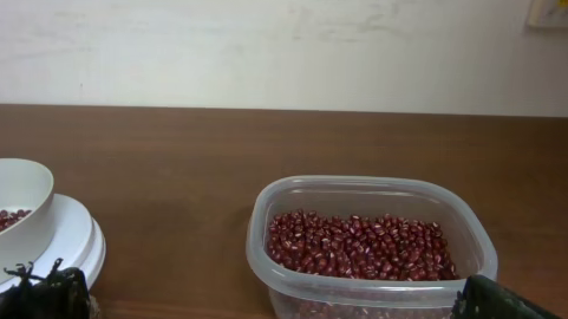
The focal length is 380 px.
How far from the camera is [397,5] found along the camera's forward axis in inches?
21.35

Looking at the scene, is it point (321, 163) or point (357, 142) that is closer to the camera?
point (321, 163)

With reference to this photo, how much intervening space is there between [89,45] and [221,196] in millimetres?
361

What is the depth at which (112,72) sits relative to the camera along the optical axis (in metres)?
0.607

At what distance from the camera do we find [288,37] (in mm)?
570

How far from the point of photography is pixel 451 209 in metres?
0.293

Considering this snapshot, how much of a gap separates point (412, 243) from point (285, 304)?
11.1 centimetres

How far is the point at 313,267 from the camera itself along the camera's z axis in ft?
0.892

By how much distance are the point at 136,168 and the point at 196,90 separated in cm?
19.9

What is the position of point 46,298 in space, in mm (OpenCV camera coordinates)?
(-48, 28, 77)

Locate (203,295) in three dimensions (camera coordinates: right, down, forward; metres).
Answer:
(-0.064, 0.108, 0.304)

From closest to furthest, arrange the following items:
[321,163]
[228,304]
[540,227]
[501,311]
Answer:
[501,311] → [228,304] → [540,227] → [321,163]

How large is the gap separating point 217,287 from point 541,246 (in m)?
0.298

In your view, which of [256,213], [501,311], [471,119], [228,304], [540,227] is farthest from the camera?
[471,119]

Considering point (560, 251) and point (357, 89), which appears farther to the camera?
point (357, 89)

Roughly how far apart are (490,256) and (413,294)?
6.1 cm

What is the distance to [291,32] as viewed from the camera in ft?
1.857

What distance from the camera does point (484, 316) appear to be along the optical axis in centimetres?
8.5

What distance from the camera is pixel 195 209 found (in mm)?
398

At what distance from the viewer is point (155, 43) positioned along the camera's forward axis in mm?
581

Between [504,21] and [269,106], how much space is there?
1.205 ft

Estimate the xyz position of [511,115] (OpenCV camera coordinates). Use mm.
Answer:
(367, -72, 618)

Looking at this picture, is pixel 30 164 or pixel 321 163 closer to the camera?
pixel 30 164
